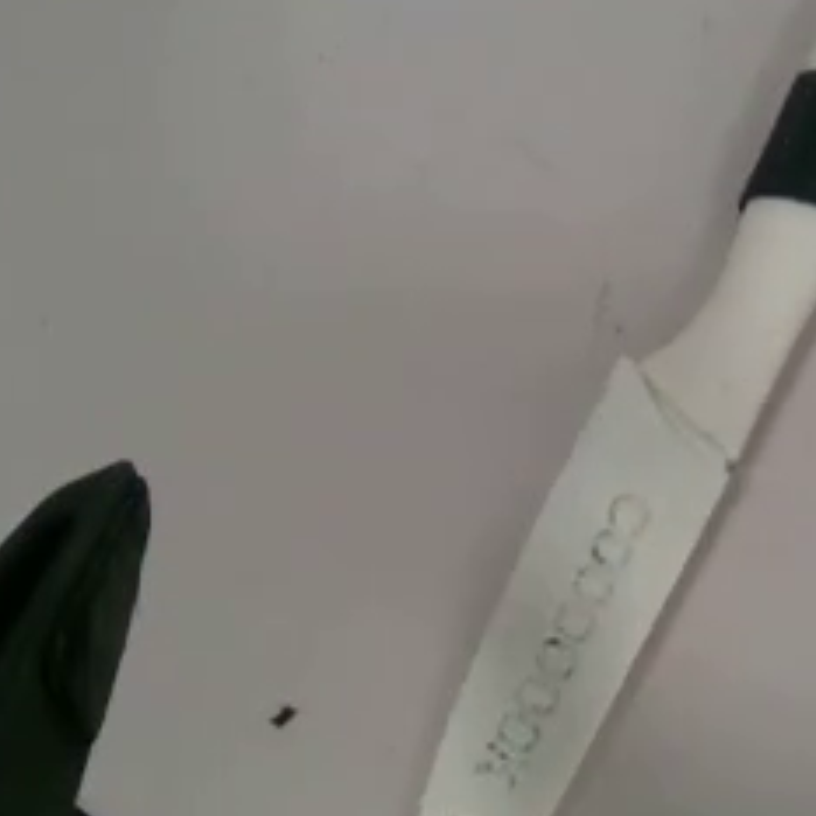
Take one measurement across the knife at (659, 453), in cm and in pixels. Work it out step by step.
Actual span ≈ 2.5 cm
Endpoints: (591, 418), (727, 489)
Apparent span = sqrt((727 - 591)^2 + (489 - 418)^2) = 153 px
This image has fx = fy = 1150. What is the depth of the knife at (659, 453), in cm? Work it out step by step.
Distance from the camera = focal length * actual span / apparent span = 1150 * 2.5 / 153 = 18.8 cm
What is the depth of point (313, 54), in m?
0.20
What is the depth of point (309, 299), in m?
0.20
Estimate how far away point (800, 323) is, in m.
0.19
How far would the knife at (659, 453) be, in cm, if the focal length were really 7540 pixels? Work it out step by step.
Distance from the camera = focal length * actual span / apparent span = 7540 * 2.5 / 153 = 123.2 cm
